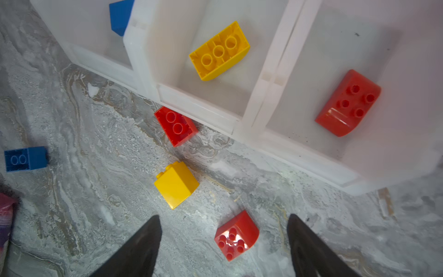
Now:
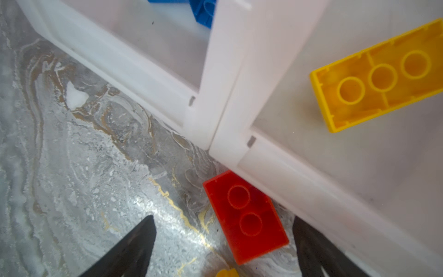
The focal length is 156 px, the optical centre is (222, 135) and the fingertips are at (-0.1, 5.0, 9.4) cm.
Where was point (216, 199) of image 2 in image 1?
[161, 120]
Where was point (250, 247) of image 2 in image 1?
[178, 138]
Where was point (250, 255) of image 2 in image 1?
[178, 141]
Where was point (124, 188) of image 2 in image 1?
[124, 132]
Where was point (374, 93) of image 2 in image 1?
[216, 59]
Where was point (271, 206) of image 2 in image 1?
[185, 119]
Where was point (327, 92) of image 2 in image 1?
[196, 63]
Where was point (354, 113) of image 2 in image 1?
[209, 69]
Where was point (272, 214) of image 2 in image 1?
[186, 122]
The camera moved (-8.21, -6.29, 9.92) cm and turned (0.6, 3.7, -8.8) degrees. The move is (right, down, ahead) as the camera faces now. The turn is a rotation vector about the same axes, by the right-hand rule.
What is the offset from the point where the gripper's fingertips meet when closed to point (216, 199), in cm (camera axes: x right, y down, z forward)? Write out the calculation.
Match in image 1: (161, 120)
Lens distortion: small
With the camera's turn undone = (161, 120) rotated by (-0.6, -3.7, 8.8) degrees = (152, 111)
Shift in y = 111 - 199 = -88 px
Pixels from centre = 111 - 135 = -24 px
Depth = (focal length × move down - pixels from centre × move ahead) / shift = (156 × (-6.29) - (-24) × 9.92) / (-88) = (-981.24 - (-238.08)) / (-88) = -743.16 / (-88) = 8.4 cm
Right of the camera ≈ -0.3 cm
Down from the camera ≈ 3.3 cm
Offset = (right, down, depth) - fingertips = (-0.3, 3.3, 8.4) - (-0.1, 5.0, 9.4) = (-0.2, -1.7, -1.0) cm
Between the fingers? no
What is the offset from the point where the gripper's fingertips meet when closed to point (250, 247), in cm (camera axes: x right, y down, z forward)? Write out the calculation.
Match in image 1: (178, 138)
Lens distortion: small
With the camera's turn undone = (178, 138) rotated by (-0.6, -3.7, 8.8) degrees = (167, 132)
Shift in y = 132 - 247 = -115 px
Pixels from centre = 132 - 135 = -3 px
Depth = (focal length × move down - pixels from centre × move ahead) / shift = (156 × (-6.29) - (-3) × 9.92) / (-115) = (-981.24 - (-29.76)) / (-115) = -951.48 / (-115) = 8.3 cm
Right of the camera ≈ 1.5 cm
Down from the camera ≈ 5.6 cm
Offset = (right, down, depth) - fingertips = (1.5, 5.6, 8.3) - (-0.1, 5.0, 9.4) = (1.6, 0.6, -1.1) cm
Between the fingers? yes
